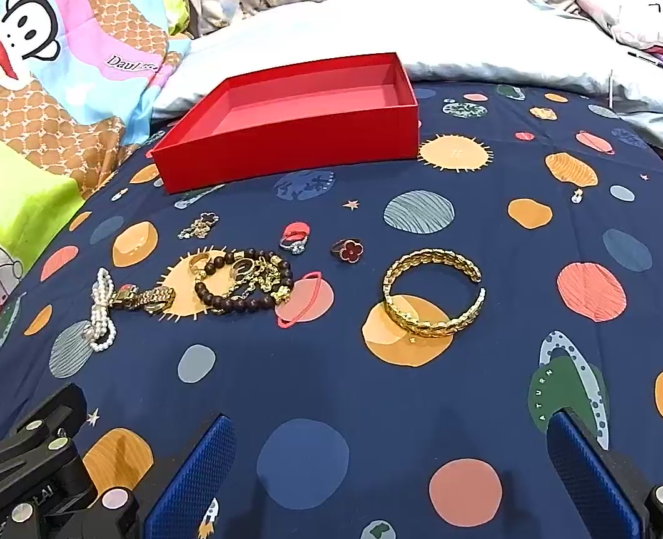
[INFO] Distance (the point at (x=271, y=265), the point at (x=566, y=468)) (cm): 20.4
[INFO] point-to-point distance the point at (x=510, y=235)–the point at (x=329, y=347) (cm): 14.0
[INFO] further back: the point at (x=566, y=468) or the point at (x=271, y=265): point at (x=271, y=265)
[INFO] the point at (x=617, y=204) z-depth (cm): 24.8
